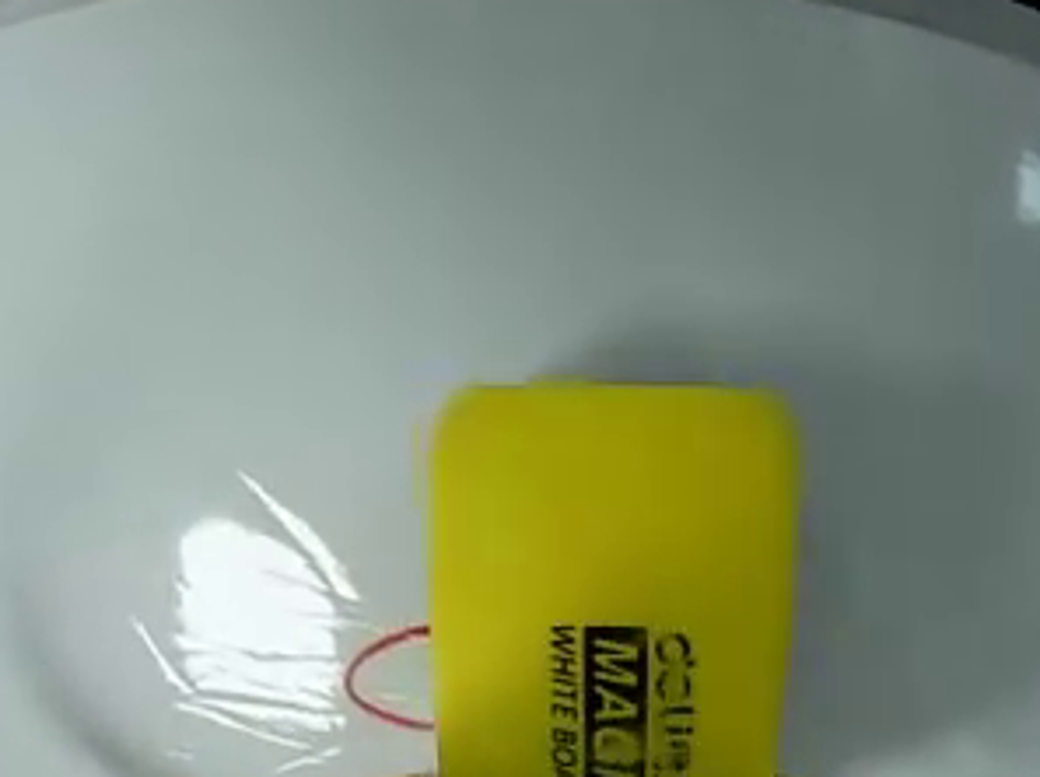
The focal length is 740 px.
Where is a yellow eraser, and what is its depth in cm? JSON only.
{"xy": [614, 523], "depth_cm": 9.8}
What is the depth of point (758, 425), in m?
0.10
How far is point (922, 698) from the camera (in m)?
0.13
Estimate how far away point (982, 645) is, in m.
0.13
